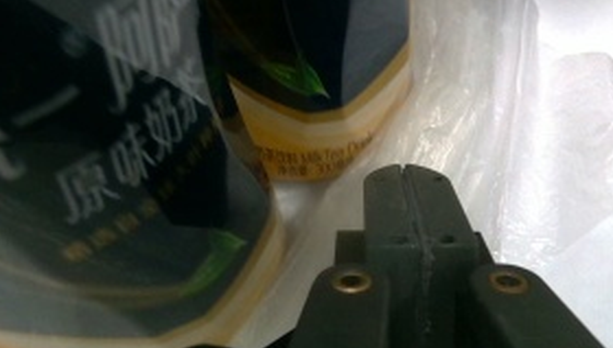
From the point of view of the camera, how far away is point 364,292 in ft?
0.212

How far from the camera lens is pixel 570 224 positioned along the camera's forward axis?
0.392 feet

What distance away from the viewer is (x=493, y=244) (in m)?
0.107

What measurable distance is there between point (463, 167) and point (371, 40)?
4.3 cm

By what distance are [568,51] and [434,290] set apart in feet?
0.404

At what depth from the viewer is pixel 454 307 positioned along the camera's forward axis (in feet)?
0.241

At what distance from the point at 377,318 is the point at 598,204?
95 mm

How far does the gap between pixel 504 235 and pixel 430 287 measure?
4.8cm

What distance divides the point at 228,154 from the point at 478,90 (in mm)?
98

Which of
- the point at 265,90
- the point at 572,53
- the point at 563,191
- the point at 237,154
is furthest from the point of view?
the point at 572,53

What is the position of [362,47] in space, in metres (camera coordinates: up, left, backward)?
(0.027, -0.012, -0.099)

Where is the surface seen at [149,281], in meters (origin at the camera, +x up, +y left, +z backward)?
(-0.015, 0.021, -0.067)

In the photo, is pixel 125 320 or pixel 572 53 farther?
pixel 572 53

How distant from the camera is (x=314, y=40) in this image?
0.093 metres

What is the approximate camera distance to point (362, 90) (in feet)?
0.355

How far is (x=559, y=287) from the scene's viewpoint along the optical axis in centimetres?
11.0

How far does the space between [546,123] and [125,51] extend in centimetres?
12.8

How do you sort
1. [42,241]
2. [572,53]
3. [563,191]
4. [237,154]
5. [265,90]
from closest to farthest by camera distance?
1. [42,241]
2. [237,154]
3. [265,90]
4. [563,191]
5. [572,53]

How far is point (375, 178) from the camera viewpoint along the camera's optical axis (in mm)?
98

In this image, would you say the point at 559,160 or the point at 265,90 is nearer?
the point at 265,90

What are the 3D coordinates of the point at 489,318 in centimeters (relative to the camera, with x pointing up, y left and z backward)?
(-1.9, -2.4, -5.9)

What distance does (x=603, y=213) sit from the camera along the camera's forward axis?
12.1 cm

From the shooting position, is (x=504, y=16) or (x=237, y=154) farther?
(x=504, y=16)
